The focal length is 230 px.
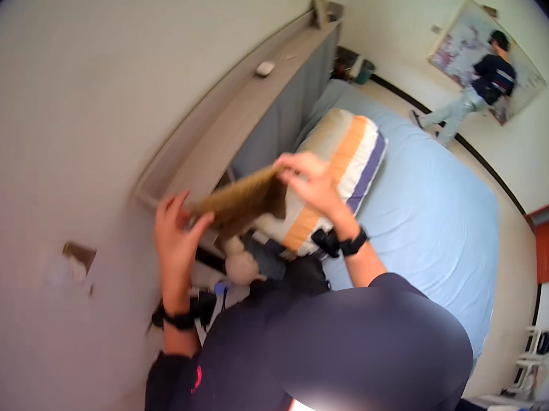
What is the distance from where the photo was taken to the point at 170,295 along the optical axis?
28.9cm

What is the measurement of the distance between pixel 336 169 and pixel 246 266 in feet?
1.804

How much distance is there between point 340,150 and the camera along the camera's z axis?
3.151 ft

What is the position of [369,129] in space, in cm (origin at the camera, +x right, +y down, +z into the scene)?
(46.7, -37.6, 98.9)

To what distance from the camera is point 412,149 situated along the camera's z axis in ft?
4.073

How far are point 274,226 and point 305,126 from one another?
636 millimetres

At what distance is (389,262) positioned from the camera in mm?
964

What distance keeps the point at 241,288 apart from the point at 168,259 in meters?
0.624

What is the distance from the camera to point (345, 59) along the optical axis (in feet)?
4.758

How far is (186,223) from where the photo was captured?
0.336 metres

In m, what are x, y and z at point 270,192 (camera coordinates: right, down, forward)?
(-0.007, -0.022, 0.392)

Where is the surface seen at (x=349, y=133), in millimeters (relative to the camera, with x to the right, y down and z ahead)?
(354, -343, 981)

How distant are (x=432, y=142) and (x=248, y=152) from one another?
1.536m

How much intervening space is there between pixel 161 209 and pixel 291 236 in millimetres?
563

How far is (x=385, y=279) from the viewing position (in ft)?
1.145

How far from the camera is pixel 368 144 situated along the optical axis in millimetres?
984

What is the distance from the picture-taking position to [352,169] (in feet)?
3.098

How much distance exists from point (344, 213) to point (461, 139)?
2.448 meters
